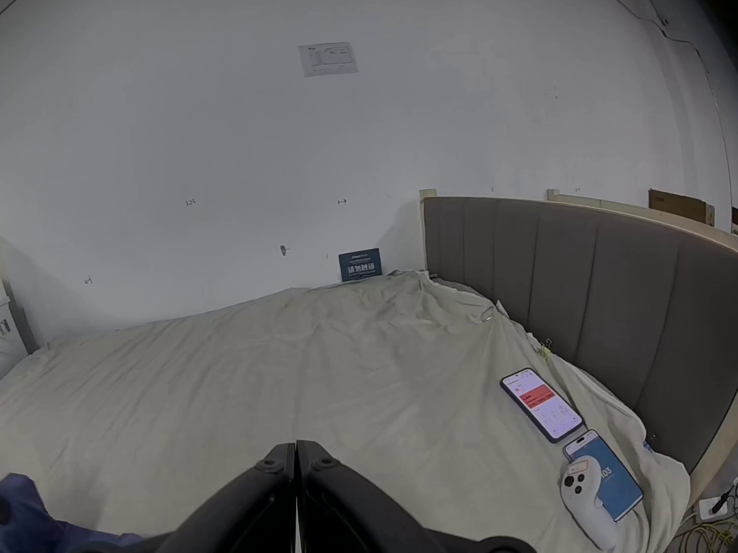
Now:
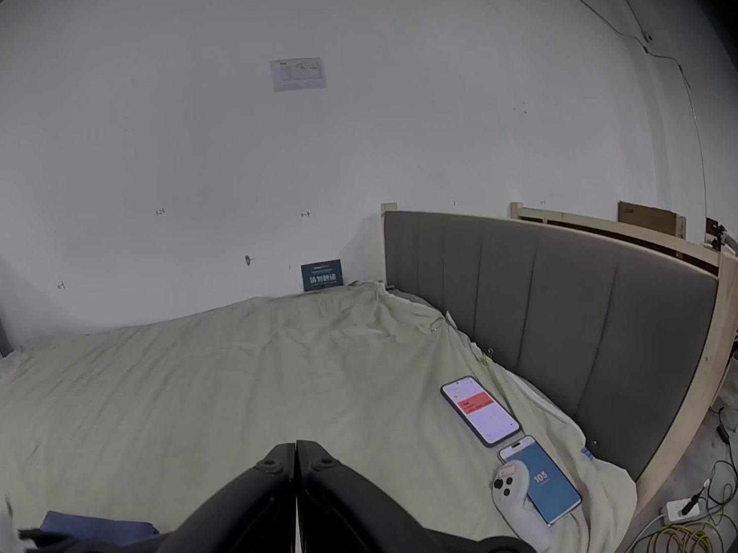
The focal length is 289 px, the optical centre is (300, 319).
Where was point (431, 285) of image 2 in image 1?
[479, 273]
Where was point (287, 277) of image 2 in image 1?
[325, 267]
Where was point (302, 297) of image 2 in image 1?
[341, 288]
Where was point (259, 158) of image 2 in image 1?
[292, 144]
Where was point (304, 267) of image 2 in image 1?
[341, 257]
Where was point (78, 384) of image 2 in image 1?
[108, 380]
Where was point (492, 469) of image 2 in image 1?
[560, 466]
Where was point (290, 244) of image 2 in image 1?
[327, 233]
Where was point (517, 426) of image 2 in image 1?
[580, 420]
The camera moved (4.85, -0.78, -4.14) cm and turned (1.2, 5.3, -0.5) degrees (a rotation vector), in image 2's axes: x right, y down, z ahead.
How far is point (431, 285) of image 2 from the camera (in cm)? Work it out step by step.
Match in image 1: (479, 273)
Lens distortion: too large to triangulate
Depth by eye ≈ 78.4 cm
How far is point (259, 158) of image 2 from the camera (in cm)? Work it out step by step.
Match in image 1: (292, 144)
Lens distortion: too large to triangulate
Depth by eye ≈ 105.1 cm
